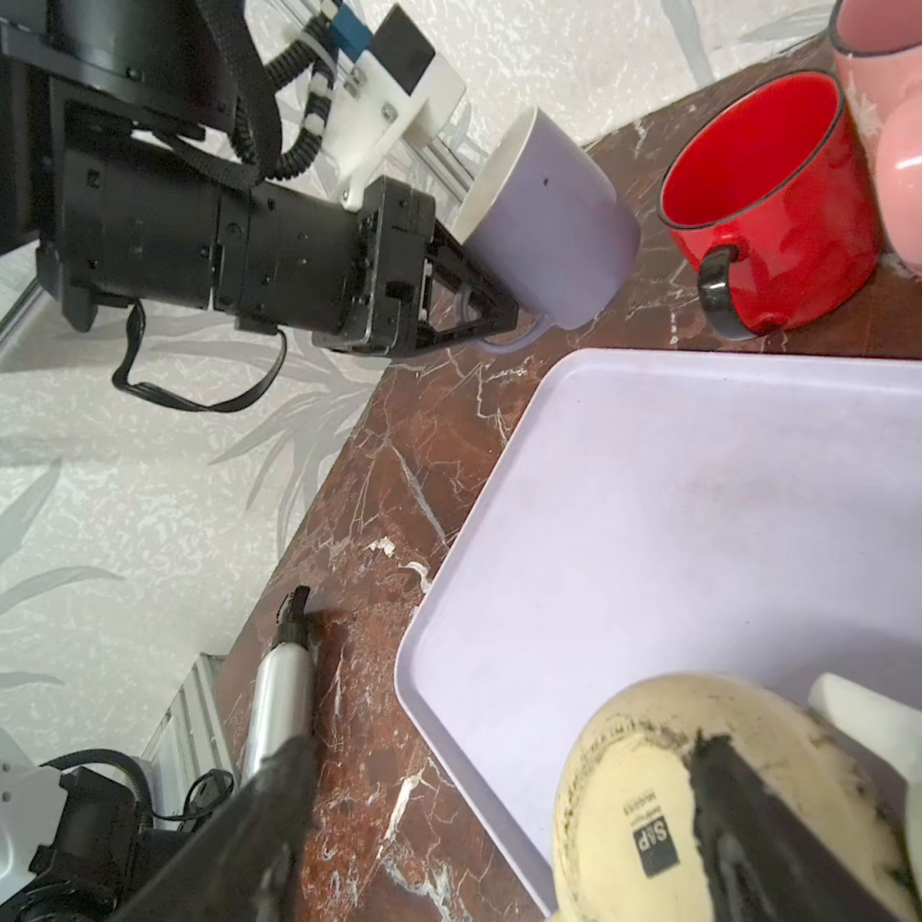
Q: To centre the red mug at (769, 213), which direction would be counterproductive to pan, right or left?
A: left
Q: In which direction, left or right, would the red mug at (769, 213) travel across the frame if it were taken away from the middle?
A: right
